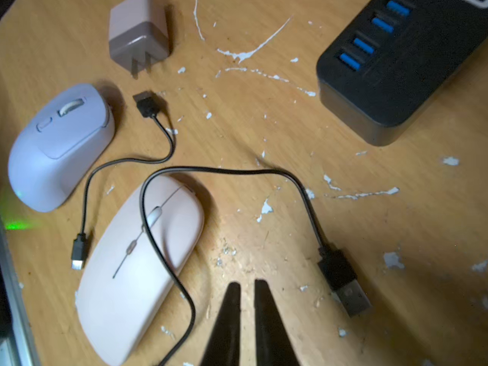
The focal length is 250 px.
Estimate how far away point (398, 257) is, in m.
0.123
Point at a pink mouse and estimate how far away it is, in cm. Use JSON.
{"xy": [140, 270], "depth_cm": 14.5}
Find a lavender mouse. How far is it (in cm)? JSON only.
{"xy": [61, 148], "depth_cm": 18.8}
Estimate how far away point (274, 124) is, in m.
0.161
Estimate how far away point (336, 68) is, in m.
0.124
